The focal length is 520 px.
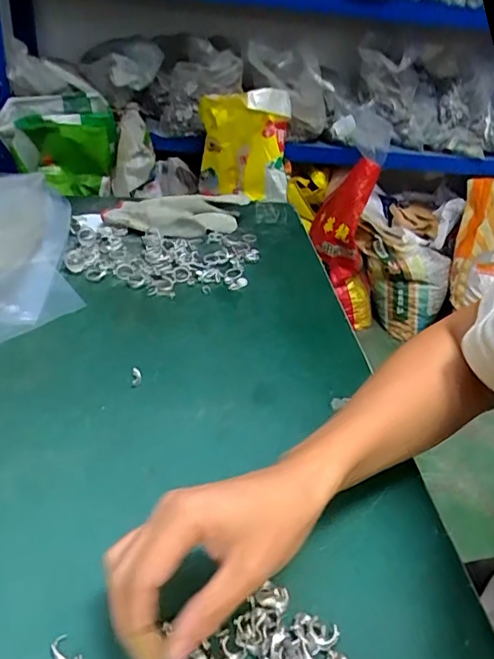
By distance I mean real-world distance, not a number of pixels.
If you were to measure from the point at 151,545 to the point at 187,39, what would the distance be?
1758 mm

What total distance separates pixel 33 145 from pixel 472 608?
5.553 feet

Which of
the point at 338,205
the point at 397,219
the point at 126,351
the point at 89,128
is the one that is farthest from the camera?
the point at 397,219

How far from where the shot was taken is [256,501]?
268 millimetres

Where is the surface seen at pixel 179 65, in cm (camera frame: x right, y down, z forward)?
(-21.1, -82.8, 162.6)

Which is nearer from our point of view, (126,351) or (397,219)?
(126,351)

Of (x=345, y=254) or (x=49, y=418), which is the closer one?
(x=49, y=418)

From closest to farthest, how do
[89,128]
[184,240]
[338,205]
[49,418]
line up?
[49,418] < [184,240] < [89,128] < [338,205]

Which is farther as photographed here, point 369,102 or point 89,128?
point 369,102

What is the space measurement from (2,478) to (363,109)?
67.13 inches

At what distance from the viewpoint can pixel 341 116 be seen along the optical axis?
68.80 inches

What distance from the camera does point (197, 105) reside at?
164.8 cm

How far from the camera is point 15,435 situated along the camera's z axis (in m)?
0.405

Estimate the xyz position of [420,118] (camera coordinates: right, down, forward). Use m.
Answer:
(0.639, -0.775, 1.902)

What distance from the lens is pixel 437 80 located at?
78.62 inches

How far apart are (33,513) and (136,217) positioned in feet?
1.480

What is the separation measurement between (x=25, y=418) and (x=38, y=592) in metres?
0.149

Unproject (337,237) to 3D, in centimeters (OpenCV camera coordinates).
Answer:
(30.2, -30.7, 173.5)

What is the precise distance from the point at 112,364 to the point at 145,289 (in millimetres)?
143

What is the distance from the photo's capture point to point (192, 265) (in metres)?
0.649

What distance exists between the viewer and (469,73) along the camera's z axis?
6.071 feet

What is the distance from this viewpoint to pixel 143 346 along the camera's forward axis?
1.660 feet

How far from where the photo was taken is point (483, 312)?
14.19 inches
